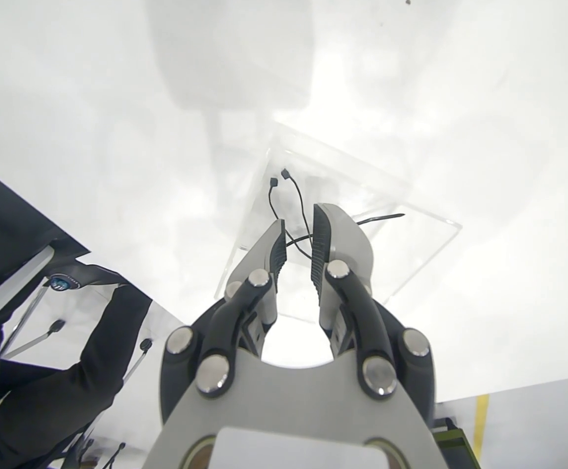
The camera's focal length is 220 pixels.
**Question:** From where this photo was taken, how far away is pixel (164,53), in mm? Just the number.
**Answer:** 97

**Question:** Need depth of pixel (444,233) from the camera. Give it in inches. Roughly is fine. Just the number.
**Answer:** 6

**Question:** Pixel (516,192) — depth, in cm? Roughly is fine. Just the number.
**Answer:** 13

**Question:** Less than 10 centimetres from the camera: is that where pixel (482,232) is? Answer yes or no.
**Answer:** no

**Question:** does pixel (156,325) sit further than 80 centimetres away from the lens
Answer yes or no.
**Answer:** yes

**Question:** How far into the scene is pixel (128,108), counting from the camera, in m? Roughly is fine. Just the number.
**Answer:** 0.11

